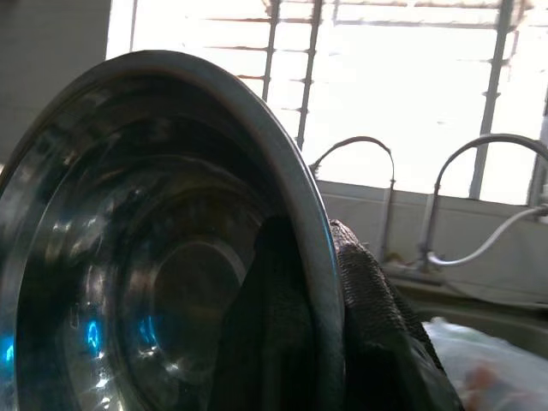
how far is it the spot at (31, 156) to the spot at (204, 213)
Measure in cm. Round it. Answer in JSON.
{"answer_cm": 6}
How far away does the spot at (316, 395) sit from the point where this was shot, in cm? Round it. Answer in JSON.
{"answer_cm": 6}
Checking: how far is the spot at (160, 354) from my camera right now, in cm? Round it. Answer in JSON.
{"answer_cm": 14}
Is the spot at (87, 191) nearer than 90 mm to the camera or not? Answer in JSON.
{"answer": false}
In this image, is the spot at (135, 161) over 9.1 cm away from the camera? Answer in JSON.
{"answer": true}
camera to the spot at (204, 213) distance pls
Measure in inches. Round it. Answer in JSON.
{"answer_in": 5}
